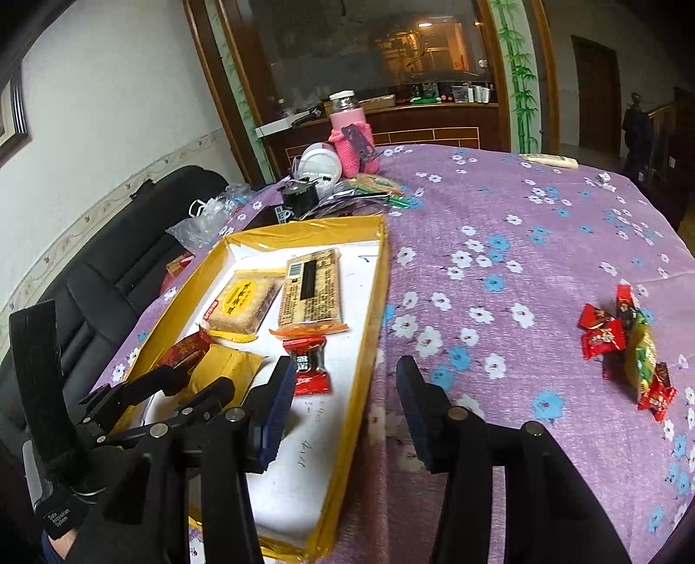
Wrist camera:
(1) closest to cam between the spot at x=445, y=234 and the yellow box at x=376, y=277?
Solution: the yellow box at x=376, y=277
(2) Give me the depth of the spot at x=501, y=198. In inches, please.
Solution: 13 in
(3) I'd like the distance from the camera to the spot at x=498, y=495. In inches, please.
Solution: 4 in
